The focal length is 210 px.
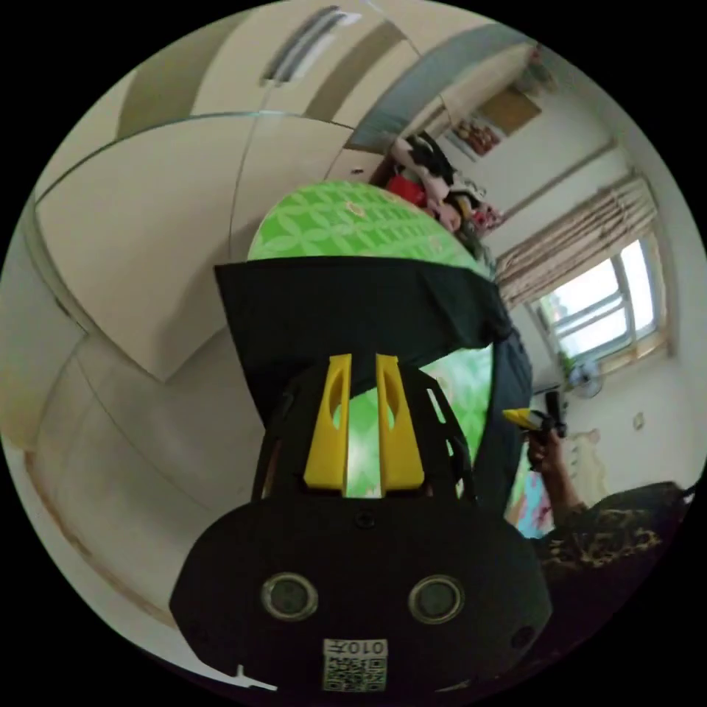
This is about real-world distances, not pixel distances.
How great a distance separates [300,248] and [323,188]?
0.251m

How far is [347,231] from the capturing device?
0.343 m

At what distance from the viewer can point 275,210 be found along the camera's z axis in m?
0.270

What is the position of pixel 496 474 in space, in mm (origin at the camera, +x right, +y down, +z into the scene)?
(299, 241, 341)

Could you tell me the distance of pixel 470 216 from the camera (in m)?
1.371

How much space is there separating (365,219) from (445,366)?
35.4 centimetres

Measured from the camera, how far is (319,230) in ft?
0.995

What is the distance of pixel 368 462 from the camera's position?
21.1 centimetres

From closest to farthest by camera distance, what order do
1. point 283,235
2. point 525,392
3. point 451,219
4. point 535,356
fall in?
point 283,235 < point 525,392 < point 451,219 < point 535,356

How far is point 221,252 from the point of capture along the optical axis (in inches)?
18.23

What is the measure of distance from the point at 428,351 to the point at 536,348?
2.545 meters

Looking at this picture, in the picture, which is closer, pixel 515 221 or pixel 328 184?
pixel 328 184

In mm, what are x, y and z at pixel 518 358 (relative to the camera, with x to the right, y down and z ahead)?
(566, -10, 590)

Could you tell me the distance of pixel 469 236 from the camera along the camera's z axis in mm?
1408

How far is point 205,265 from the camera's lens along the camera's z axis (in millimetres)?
435

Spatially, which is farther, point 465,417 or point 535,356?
point 535,356

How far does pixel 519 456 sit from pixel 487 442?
8.69 inches

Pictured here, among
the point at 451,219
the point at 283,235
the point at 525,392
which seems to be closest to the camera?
the point at 283,235

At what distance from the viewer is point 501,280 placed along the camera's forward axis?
1.632m

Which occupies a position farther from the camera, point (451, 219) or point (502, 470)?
point (451, 219)

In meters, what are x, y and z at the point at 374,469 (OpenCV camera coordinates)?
(0.021, 0.120, 0.211)

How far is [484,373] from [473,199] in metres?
1.672

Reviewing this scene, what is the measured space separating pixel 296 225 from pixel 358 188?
33.9cm
